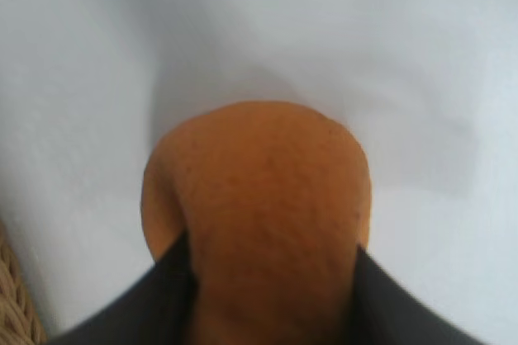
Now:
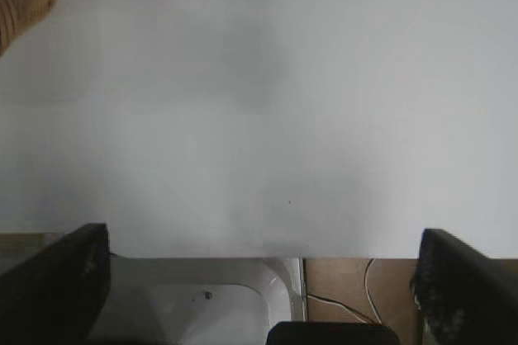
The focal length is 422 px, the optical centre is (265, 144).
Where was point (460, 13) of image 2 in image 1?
out of view
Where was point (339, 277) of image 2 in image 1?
out of view
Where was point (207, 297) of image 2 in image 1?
out of view
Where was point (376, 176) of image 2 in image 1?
out of view
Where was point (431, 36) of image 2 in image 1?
out of view
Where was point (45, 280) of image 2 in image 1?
on the gripper
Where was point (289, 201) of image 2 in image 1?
out of view
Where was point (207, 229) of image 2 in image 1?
out of view
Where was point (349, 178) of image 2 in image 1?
out of view
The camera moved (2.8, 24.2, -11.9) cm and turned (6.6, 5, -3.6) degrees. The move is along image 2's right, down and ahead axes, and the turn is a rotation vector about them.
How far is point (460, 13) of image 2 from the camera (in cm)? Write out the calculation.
In image 1: out of view, so can't triangulate
Depth by eye ~ 29.3 cm
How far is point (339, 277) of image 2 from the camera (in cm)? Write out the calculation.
In image 1: out of view, so can't triangulate
Depth by eye ~ 52.9 cm
